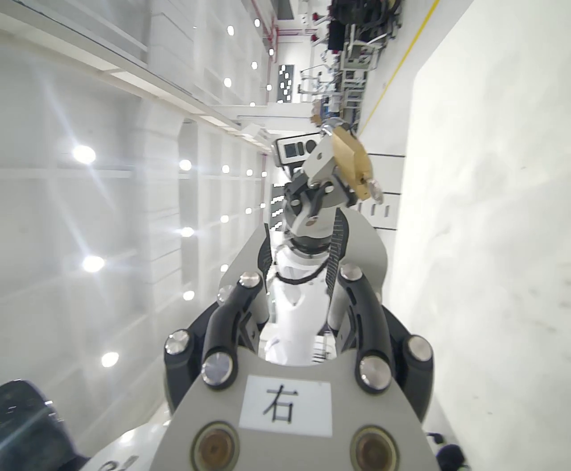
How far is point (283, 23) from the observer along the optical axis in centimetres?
618.3

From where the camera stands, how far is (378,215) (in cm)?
193.8

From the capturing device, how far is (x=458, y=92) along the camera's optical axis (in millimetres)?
316

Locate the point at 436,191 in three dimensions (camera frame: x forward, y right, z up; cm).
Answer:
(37.7, 26.8, 5.6)

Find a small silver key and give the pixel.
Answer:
[374, 190]

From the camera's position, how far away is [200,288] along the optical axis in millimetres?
5038

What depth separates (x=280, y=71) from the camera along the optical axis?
21.492 feet

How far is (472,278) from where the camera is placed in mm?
266

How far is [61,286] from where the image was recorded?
2.568m

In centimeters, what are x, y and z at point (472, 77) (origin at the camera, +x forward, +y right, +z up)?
(28.0, 26.1, 20.4)

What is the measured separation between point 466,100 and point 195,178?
4886 millimetres

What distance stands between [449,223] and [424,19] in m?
3.076

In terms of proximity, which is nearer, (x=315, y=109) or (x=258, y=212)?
(x=315, y=109)

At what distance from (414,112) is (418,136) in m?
0.075

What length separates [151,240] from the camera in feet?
12.229

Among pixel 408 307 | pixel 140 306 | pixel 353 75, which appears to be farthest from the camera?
pixel 353 75

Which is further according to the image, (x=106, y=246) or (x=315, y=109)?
(x=315, y=109)

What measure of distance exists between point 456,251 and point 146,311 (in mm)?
4766
